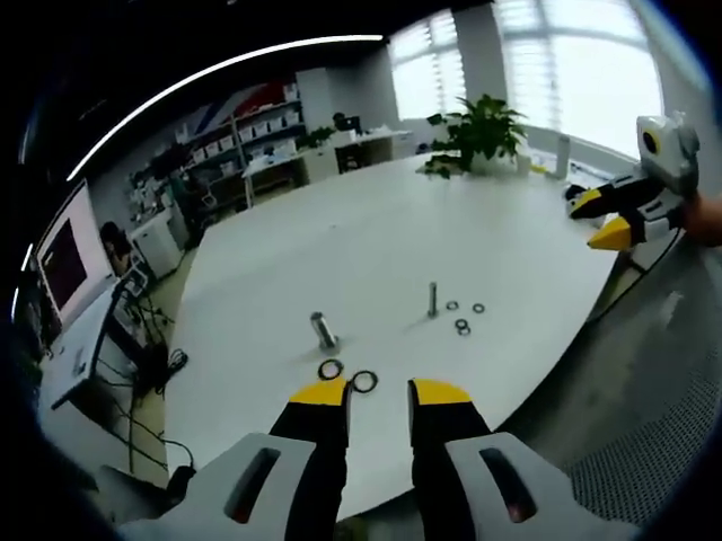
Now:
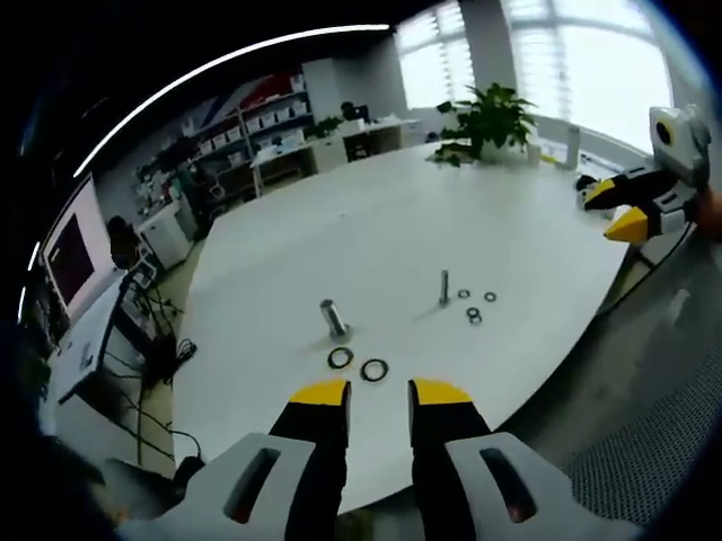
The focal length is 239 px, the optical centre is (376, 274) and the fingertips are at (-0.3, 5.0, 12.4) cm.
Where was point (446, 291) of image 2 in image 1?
[434, 303]
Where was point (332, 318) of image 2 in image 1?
[322, 330]
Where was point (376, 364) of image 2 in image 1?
[366, 376]
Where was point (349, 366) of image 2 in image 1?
[339, 378]
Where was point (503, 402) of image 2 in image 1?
[495, 410]
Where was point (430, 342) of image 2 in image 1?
[419, 352]
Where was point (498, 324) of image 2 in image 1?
[487, 334]
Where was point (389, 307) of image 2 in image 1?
[379, 318]
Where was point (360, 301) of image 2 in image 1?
[350, 311]
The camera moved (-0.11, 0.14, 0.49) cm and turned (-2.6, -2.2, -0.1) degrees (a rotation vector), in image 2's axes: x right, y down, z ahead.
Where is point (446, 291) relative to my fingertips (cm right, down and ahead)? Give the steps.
Match in image 1: (434, 303)
Lens distortion: small
With the camera's turn undone = (434, 303) rotated by (2.6, 2.2, 0.1) degrees = (443, 292)
Parallax in x = 443 - 446 = -3 px, too small to triangulate
Depth by eye ~ 32.6 cm
Right of the camera ~ 9.8 cm
Down from the camera ~ 2.3 cm
Offset = (right, down, depth) - fingertips = (9.8, 2.3, 32.6) - (-0.3, 5.0, 12.4) = (10.1, -2.7, 20.2) cm
If I closed now, would that point be between the fingertips? no
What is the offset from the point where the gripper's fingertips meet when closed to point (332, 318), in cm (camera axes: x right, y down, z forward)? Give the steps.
Match in image 1: (322, 330)
Lens distortion: small
With the camera's turn undone = (322, 330) rotated by (2.6, 2.2, 0.1) degrees = (332, 318)
Parallax in x = 332 - 332 = 0 px, too small to triangulate
Depth by eye ~ 29.8 cm
Right of the camera ~ -5.6 cm
Down from the camera ~ 5.6 cm
Offset = (right, down, depth) - fingertips = (-5.6, 5.6, 29.8) - (-0.3, 5.0, 12.4) = (-5.3, 0.6, 17.4) cm
If I closed now, would that point be between the fingertips? no
